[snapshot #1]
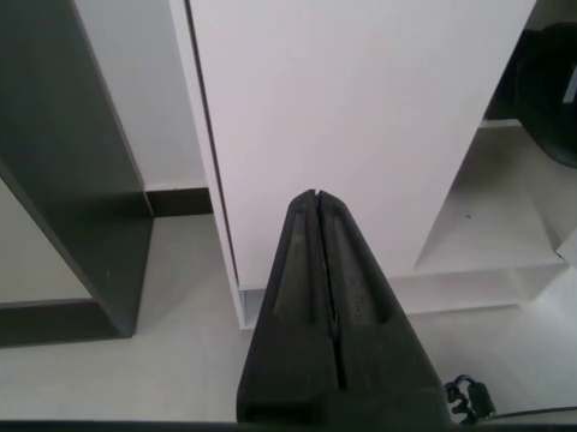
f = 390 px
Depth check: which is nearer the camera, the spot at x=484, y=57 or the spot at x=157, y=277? The spot at x=484, y=57
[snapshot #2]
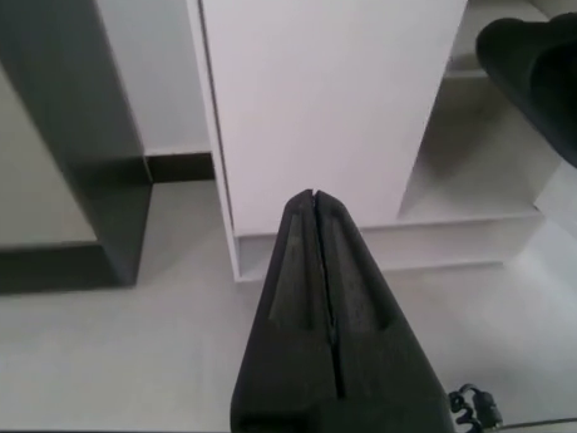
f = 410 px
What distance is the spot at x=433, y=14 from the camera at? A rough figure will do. Around 36 cm
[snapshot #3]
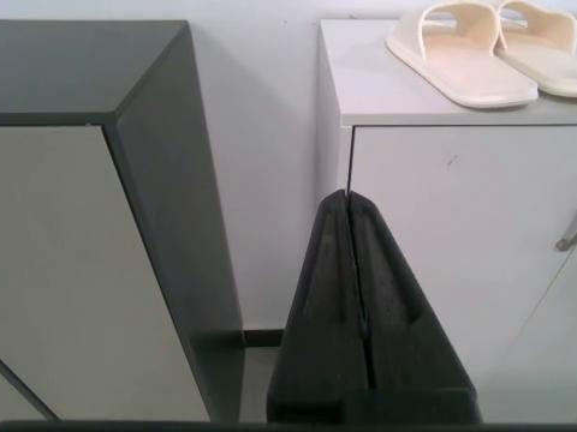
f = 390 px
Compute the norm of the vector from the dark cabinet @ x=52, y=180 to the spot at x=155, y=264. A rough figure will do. Around 12 cm
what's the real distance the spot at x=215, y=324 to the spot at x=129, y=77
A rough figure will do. Around 40 cm
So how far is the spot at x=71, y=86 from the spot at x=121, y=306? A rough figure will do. Around 22 cm
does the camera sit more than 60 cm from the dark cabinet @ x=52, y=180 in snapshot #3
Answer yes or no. No
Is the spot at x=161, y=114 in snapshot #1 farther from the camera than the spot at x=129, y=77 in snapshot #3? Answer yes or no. Yes
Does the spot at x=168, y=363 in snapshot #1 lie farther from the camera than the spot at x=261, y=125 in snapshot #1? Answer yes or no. Yes
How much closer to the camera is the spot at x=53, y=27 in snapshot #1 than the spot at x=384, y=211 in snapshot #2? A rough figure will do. 15 cm
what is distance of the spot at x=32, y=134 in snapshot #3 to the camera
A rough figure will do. Around 30 cm
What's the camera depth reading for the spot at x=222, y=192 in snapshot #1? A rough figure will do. Around 37 cm
